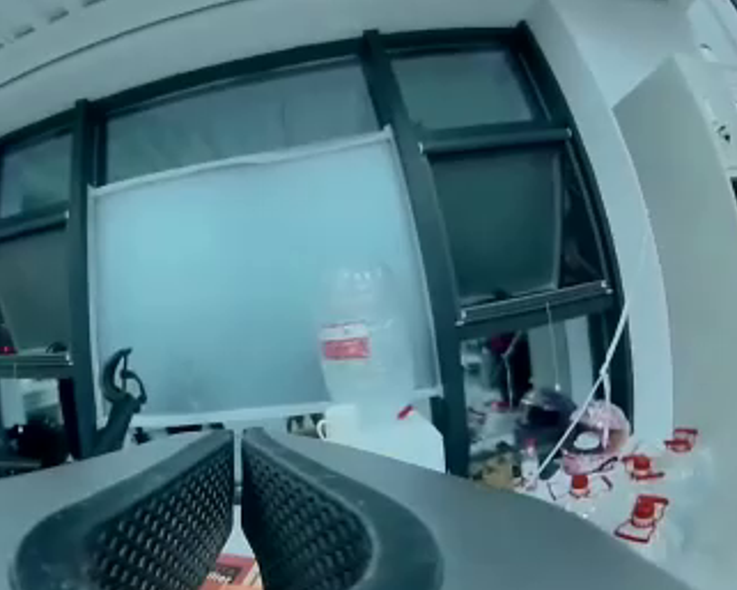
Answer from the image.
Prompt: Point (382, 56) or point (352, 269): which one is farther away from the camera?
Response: point (382, 56)

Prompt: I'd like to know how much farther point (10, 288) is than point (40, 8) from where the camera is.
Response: approx. 1.4 ft

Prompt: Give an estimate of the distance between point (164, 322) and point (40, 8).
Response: approx. 5.8 ft

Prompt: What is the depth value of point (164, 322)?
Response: approx. 4.6 ft

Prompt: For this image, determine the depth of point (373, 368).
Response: approx. 3.1 ft

